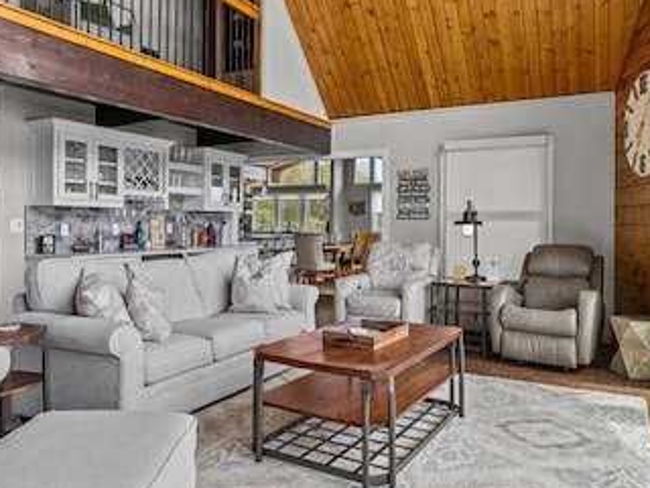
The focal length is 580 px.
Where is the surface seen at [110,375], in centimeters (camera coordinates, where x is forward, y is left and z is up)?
(294, 110, -67)

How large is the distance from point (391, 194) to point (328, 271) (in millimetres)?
2490

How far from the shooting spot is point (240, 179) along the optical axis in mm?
6970

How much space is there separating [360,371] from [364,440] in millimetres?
287

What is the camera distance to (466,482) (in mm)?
2535

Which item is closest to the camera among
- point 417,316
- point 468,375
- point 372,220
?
point 468,375

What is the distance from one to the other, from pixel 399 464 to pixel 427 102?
4707 millimetres

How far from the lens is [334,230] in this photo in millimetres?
12213

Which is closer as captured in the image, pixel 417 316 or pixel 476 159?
pixel 417 316

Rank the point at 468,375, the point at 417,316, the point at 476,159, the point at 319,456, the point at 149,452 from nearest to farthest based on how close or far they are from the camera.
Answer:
the point at 149,452 < the point at 319,456 < the point at 468,375 < the point at 417,316 < the point at 476,159

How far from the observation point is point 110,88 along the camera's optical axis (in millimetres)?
3624

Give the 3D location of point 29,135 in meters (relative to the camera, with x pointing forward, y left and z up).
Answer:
(4.56, 2.38, 0.88)

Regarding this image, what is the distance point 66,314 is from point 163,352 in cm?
69

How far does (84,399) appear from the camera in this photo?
3028mm

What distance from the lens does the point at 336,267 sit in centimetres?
922

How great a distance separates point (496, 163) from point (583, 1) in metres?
1.78

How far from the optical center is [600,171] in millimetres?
5747

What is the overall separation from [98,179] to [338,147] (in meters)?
3.11

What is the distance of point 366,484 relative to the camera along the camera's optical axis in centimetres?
240

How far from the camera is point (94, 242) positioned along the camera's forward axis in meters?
5.20

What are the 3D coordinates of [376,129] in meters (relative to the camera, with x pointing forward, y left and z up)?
(6.85, -0.62, 1.38)

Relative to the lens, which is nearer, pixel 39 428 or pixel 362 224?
pixel 39 428

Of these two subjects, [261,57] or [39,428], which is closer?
[39,428]
